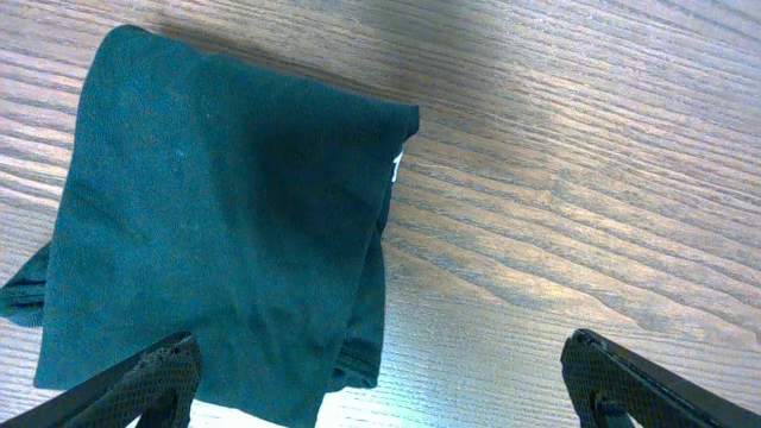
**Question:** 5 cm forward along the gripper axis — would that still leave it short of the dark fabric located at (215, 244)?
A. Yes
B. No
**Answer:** A

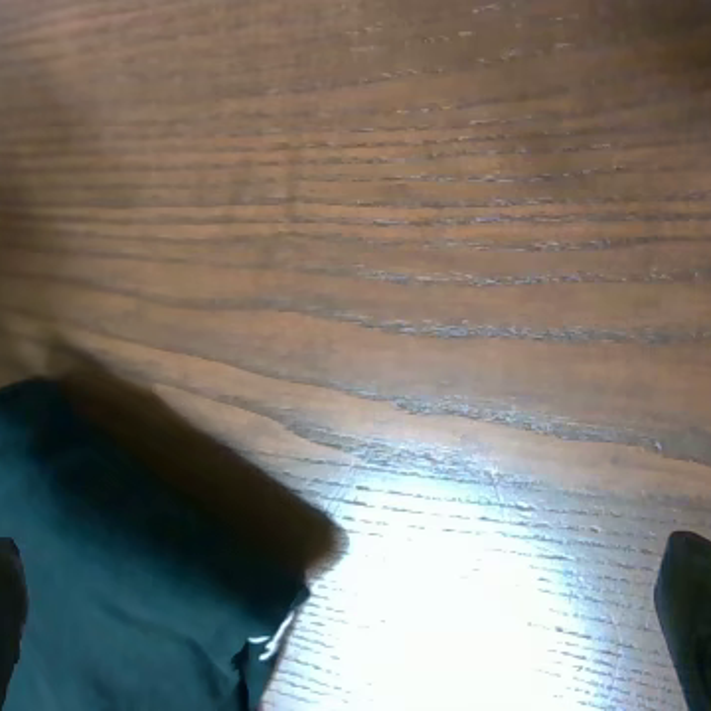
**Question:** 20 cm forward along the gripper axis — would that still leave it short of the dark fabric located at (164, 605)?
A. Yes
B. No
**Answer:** B

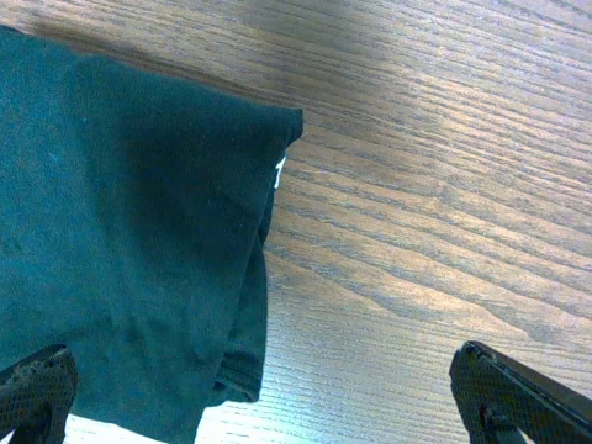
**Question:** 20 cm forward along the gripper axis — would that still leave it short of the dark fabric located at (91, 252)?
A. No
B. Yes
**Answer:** A

